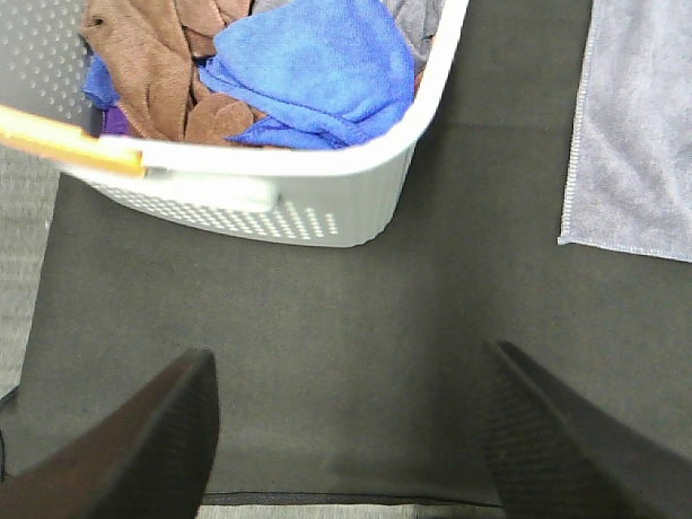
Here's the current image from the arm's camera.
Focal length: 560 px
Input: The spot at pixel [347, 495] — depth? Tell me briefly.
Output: The camera sees the spot at pixel [347, 495] at a depth of 0.377 meters.
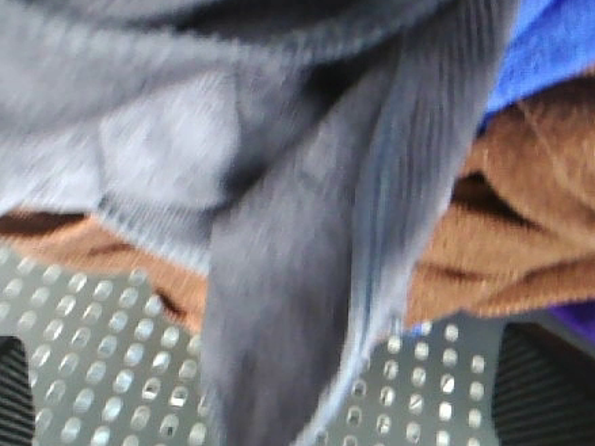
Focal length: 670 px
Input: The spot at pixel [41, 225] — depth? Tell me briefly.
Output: The camera sees the spot at pixel [41, 225] at a depth of 0.230 meters.
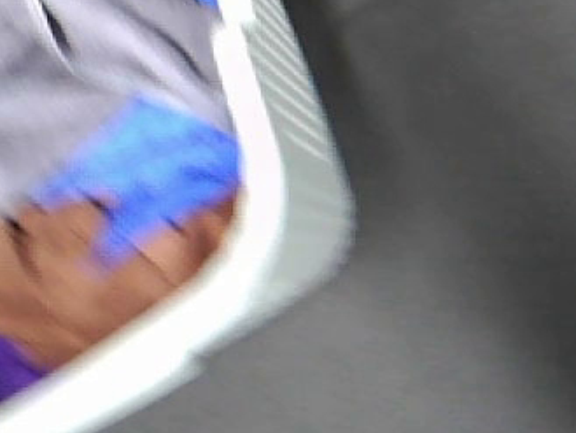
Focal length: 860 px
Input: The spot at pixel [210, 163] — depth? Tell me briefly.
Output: The camera sees the spot at pixel [210, 163] at a depth of 0.403 meters.
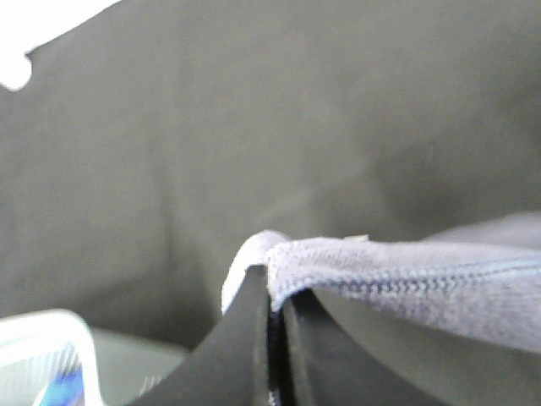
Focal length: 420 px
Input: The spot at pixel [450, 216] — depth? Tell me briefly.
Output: The camera sees the spot at pixel [450, 216] at a depth of 0.449 meters.
